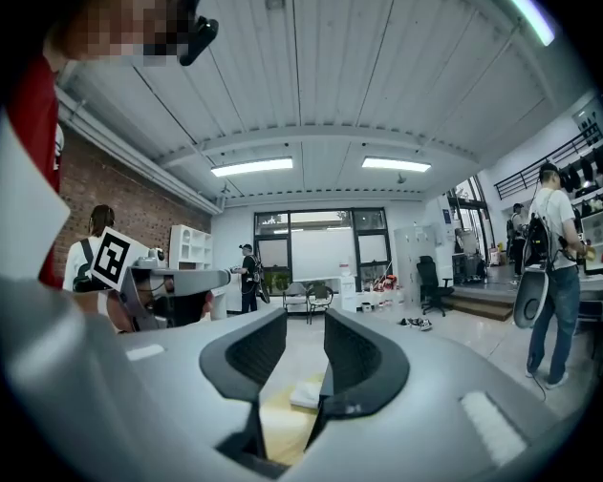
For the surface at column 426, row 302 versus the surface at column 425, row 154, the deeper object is the surface at column 426, row 302.
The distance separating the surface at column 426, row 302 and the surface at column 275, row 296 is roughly 10.8 feet.
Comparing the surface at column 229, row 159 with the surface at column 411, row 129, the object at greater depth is the surface at column 229, row 159.
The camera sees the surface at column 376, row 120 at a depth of 4.2 feet.
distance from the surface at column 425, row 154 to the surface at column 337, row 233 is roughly 7.8 feet
